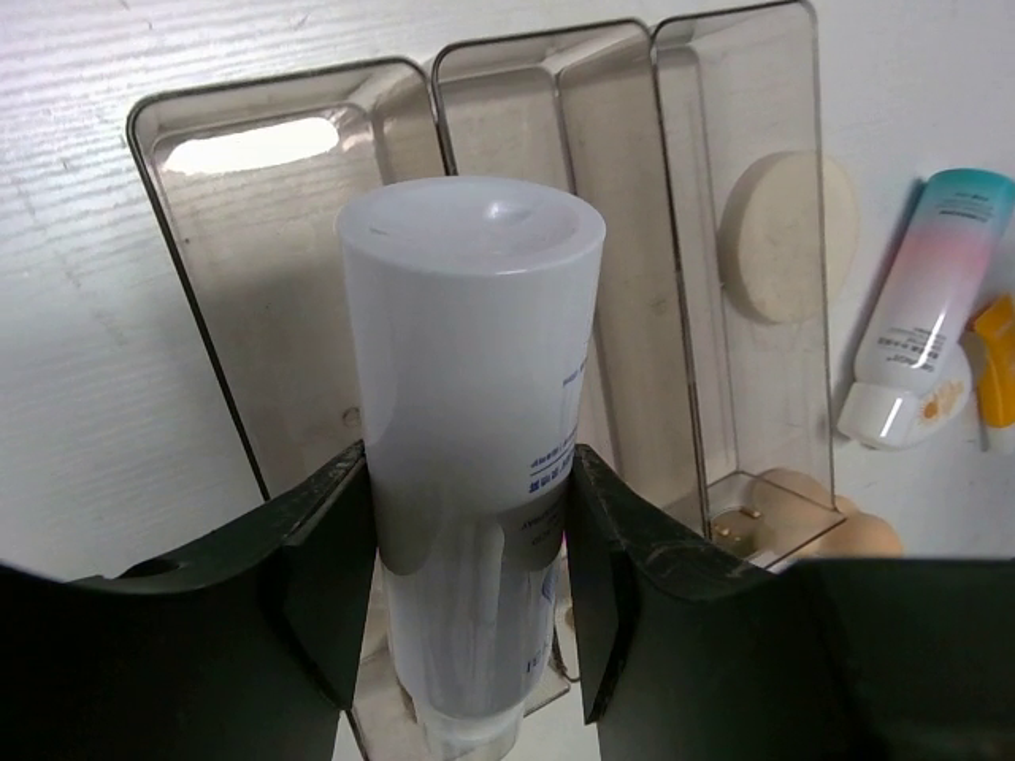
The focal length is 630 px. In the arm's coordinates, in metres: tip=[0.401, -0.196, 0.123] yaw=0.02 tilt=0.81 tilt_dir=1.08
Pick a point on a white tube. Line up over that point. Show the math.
White tube: pixel (473, 270)
Where the gripper would land: (473, 456)
Gap right in the image: about -0.022 m
Gap up in the image: about 0.044 m
Image right, in the arm's axes = (cos(yaw), sin(yaw)) = (cos(0.02), sin(0.02)) = (1.000, 0.020)
Image up, in the arm's axes = (-sin(yaw), cos(yaw)) = (-0.020, 1.000)
Move = gap right * image right + gap up * image up = -0.022 * (1.000, 0.020) + 0.044 * (-0.020, 1.000) = (-0.023, 0.044) m
Goal = tip + move = (0.401, -0.196) + (-0.023, 0.044) = (0.378, -0.152) m
Length of the move = sqrt((-0.023)^2 + 0.044^2) = 0.050 m
Lined up to begin with (within 0.02 m)? 0.050 >= 0.02, so no
